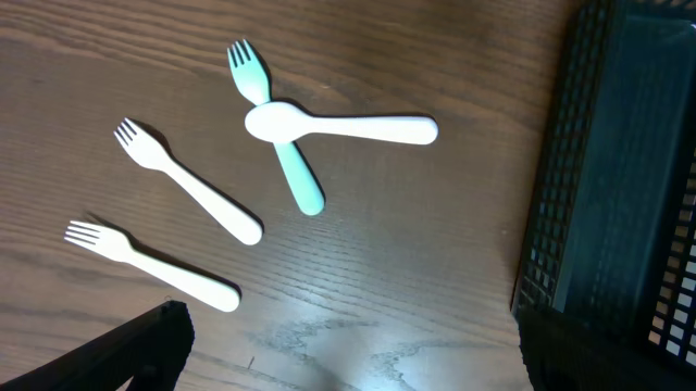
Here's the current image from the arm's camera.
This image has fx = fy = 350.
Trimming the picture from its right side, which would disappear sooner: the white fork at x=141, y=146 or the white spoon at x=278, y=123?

the white spoon

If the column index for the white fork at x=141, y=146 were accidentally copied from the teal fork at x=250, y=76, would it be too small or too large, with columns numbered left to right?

too large

